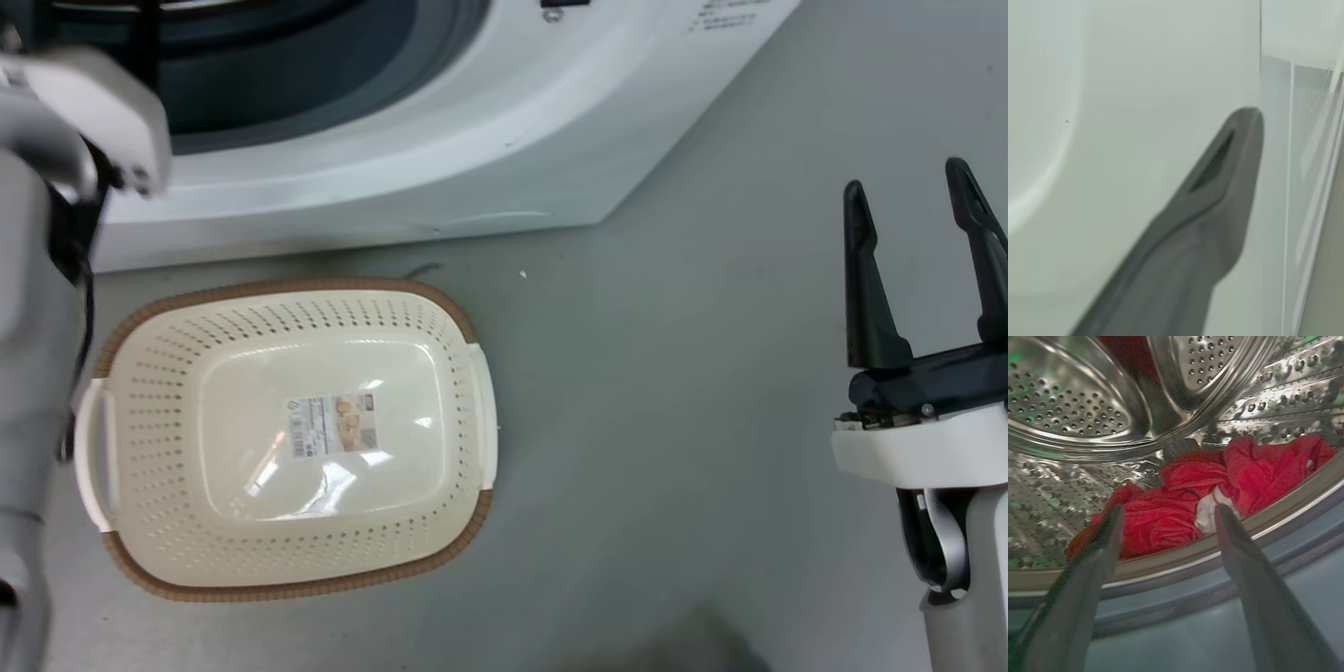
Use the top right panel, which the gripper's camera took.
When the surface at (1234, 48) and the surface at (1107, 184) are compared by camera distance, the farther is the surface at (1107, 184).
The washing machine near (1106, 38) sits 0.208 meters from the camera.
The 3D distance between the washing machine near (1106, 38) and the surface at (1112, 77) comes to 0.018 meters.
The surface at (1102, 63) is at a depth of 0.218 meters.
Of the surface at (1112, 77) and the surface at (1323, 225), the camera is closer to the surface at (1112, 77).
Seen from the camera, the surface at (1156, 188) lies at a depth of 0.258 meters.
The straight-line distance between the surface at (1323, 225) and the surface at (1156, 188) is 0.478 meters.
